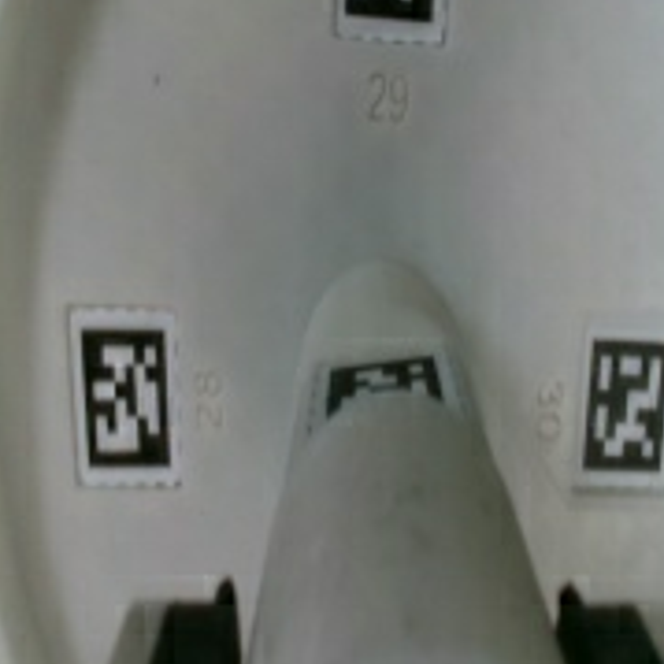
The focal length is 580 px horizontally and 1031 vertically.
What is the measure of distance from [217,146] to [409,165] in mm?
45

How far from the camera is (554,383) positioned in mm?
146

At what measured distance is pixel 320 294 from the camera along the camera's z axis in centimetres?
14.3

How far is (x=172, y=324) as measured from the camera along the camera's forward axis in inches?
5.71

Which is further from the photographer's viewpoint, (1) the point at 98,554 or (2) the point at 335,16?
(1) the point at 98,554

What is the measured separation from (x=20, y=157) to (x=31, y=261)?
0.014 m

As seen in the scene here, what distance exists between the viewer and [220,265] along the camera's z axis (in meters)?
0.143

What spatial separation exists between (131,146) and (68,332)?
3.1 cm

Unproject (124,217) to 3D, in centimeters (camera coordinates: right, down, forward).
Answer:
(-4.9, -1.5, 14.1)

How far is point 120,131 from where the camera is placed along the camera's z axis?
0.453 ft

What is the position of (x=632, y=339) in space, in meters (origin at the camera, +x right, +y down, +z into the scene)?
(0.075, 0.001, 0.143)

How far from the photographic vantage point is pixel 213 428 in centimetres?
14.9

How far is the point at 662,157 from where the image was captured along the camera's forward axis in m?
0.136

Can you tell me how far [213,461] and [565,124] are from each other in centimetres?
9.8

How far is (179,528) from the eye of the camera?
0.503ft

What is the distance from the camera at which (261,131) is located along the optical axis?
0.138 m

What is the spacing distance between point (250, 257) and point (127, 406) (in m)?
0.038

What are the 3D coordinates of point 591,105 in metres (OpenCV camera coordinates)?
(0.061, -0.030, 0.135)
